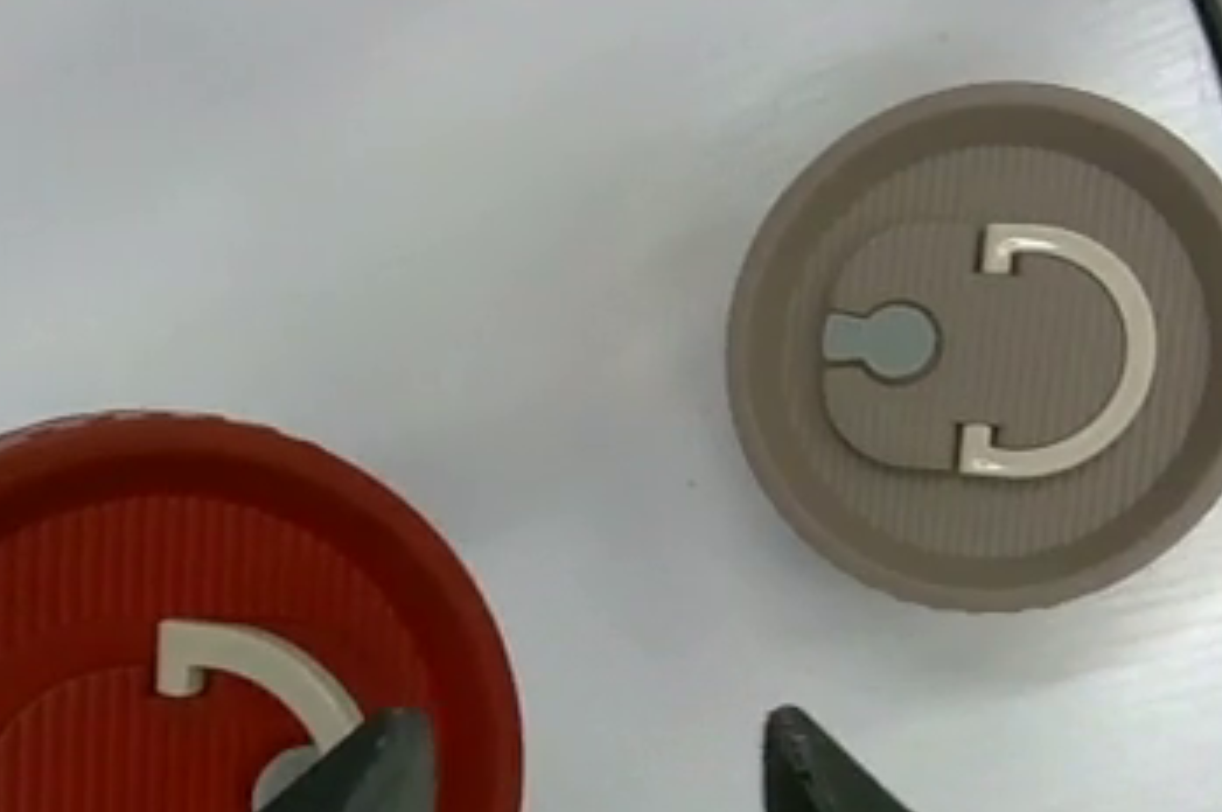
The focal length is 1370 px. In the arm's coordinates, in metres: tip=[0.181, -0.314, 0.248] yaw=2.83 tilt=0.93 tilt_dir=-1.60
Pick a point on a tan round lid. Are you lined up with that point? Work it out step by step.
Tan round lid: pixel (1006, 320)
Where the gripper would land if lowered vertically: (903, 650)
Offset right in the picture ≈ 0.031 m
Offset up in the picture ≈ 0.075 m
Picture right, in the arm's axes = (cos(yaw), sin(yaw)) = (cos(2.83), sin(2.83)) = (-0.952, 0.307)
Picture up, in the arm's axes = (-sin(yaw), cos(yaw)) = (-0.307, -0.952)
Move = offset right * picture right + offset up * picture up = 0.031 * (-0.952, 0.307) + 0.075 * (-0.307, -0.952) = (-0.053, -0.062) m
Goal = tip + move = (0.181, -0.314) + (-0.053, -0.062) = (0.128, -0.376) m
Distance to move = sqrt((-0.053)^2 + (-0.062)^2) = 0.082 m
Lined up (within 0.02 m)? 0.082 >= 0.02, so no
